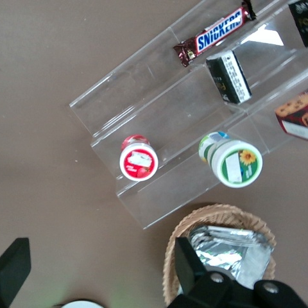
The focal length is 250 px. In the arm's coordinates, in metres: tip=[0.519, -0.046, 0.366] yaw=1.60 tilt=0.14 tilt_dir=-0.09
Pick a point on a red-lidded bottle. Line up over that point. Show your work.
Red-lidded bottle: pixel (138, 158)
Spot straight below the gripper: (116, 141)
Offset right in the image ≈ 0.034 m
Offset up in the image ≈ -0.008 m
Image right, in the arm's axes = (cos(yaw), sin(yaw)) = (cos(1.60), sin(1.60)) = (-0.029, 1.000)
Image up, in the arm's axes = (-sin(yaw), cos(yaw)) = (-1.000, -0.029)
Move = offset right × image right + offset up × image up = 0.034 × (-0.029, 1.000) + (-0.008) × (-1.000, -0.029) = (0.007, 0.034) m
Goal = tip + move = (0.519, -0.046) + (0.007, 0.034) = (0.526, -0.012) m
Length of the move = √(0.007² + 0.034²) = 0.035 m
Already lined up (within 0.02 m)? 0.035 ≥ 0.02, so no
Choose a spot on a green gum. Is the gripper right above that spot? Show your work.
Green gum: pixel (237, 162)
Spot straight below the gripper: (116, 141)
Offset right in the image ≈ 0.146 m
Offset up in the image ≈ 0.003 m
Image right, in the arm's axes = (cos(yaw), sin(yaw)) = (cos(1.60), sin(1.60)) = (-0.029, 1.000)
Image up, in the arm's axes = (-sin(yaw), cos(yaw)) = (-1.000, -0.029)
Move = offset right × image right + offset up × image up = 0.146 × (-0.029, 1.000) + 0.003 × (-1.000, -0.029) = (-0.007, 0.146) m
Goal = tip + move = (0.519, -0.046) + (-0.007, 0.146) = (0.512, 0.100) m
Length of the move = √((-0.007)² + 0.146²) = 0.146 m
Lined up (within 0.02 m)? 0.146 ≥ 0.02, so no
